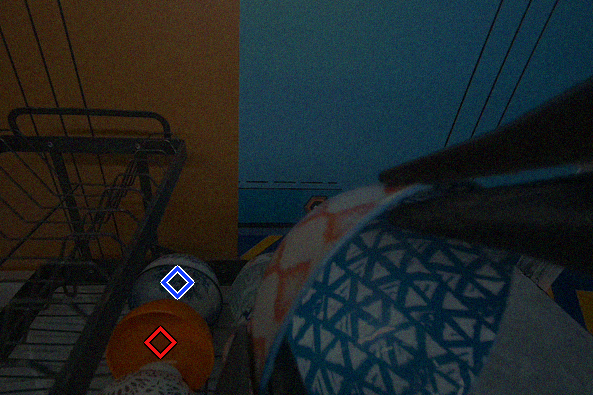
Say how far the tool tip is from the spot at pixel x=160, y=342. ~24.6 centimetres
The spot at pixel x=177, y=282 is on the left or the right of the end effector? Left
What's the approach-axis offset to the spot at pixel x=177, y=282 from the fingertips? ~18.6 centimetres
